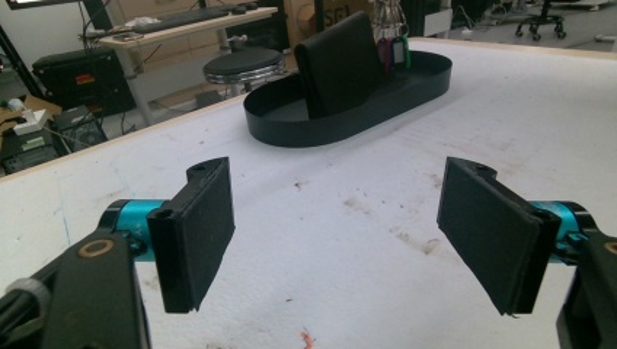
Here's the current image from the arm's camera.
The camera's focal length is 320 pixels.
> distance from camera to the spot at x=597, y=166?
0.247m
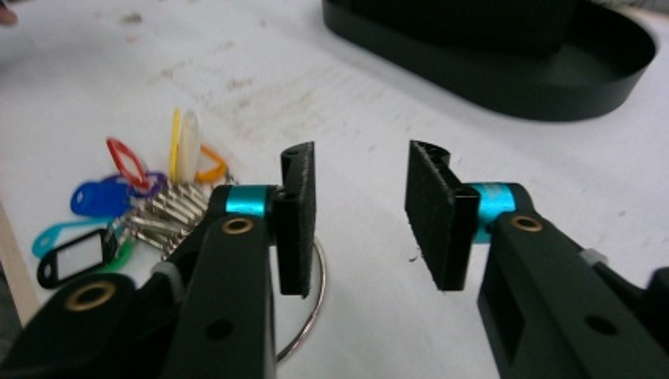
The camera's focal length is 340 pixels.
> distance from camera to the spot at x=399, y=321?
0.152m
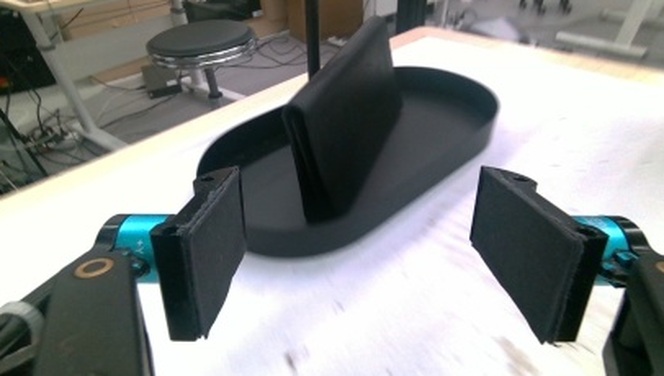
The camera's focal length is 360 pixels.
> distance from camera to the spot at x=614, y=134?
0.334m
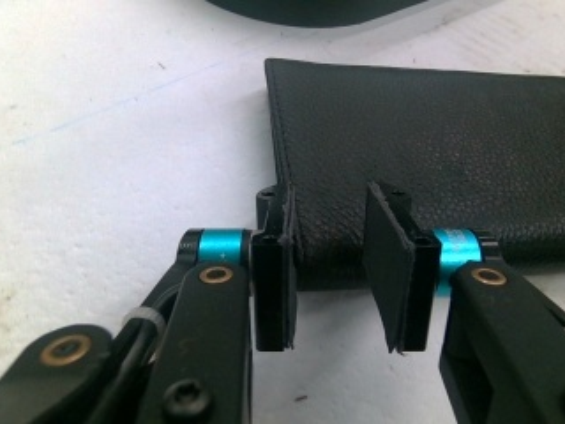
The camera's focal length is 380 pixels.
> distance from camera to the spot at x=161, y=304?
0.072m
